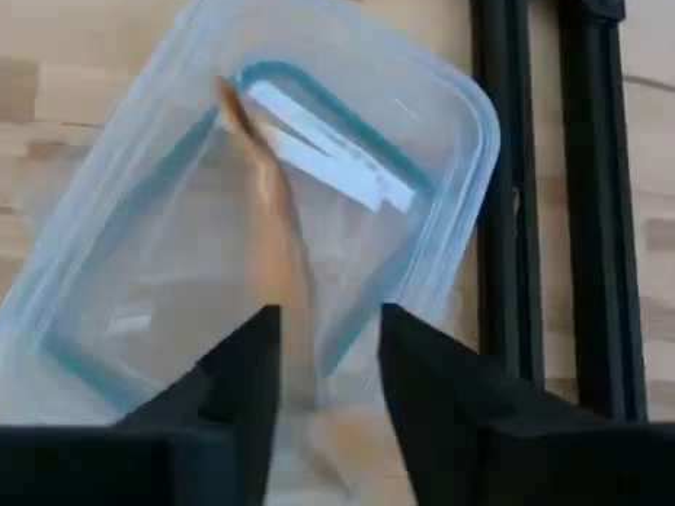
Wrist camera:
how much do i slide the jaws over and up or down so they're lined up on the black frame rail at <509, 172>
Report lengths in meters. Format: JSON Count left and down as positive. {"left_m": -0.097, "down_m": -0.009}
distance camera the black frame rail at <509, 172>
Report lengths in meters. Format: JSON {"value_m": 0.228}
